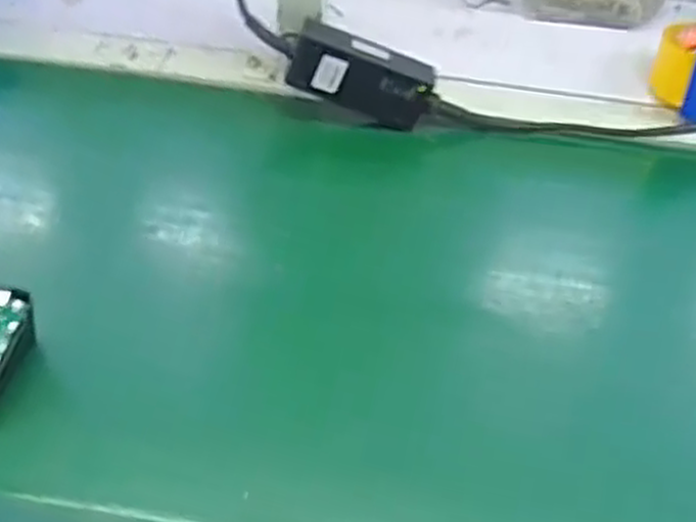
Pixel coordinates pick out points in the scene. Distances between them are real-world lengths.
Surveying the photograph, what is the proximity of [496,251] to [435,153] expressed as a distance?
0.115 m

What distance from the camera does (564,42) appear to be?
0.780 m

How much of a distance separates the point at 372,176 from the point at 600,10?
0.999 ft

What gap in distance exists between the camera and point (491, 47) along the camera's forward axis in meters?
0.780

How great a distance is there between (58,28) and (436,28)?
1.200 ft

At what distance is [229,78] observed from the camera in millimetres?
704

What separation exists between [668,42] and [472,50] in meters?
0.176

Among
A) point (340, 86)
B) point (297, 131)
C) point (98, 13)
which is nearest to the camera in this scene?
point (340, 86)

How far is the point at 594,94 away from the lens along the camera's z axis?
0.741 metres

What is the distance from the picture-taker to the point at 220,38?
823 mm

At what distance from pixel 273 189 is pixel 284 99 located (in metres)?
0.081

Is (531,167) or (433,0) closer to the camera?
(531,167)

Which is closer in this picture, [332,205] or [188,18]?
[332,205]

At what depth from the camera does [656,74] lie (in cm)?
72.5

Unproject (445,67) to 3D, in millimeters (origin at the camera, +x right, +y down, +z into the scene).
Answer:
(93, -184, 765)

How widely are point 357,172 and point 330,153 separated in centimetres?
3.1

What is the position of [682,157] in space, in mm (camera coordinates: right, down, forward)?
(309, -96, 744)

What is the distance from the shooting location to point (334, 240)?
750 millimetres

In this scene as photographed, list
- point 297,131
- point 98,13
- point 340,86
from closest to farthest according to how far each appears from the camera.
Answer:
1. point 340,86
2. point 297,131
3. point 98,13

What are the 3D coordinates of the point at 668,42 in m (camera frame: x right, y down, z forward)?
(0.283, -0.193, 0.709)

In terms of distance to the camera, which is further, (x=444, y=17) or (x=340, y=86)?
(x=444, y=17)

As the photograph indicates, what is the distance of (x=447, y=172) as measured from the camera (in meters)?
0.742

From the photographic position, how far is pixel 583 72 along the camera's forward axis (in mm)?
758
